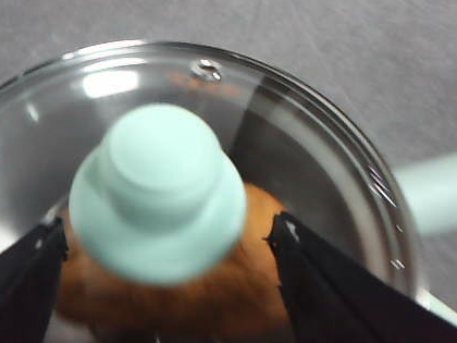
Query: Suppose I flip the picture like a mirror. Where does the lid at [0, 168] land relative to the mint-green knob: left or right?
Result: Right
Query: If the arm picks up the lid and sets it down on the mint-green knob, is its sideways motion in the image leftward?
Result: No
Query: A shout from the camera bounces off each object. Which of the mint-green knob or the lid sends its echo back quicker?
Result: The mint-green knob
Query: Would the mint-green knob lead if the lid and the mint-green knob got reeled in toward the camera together?
Result: Yes
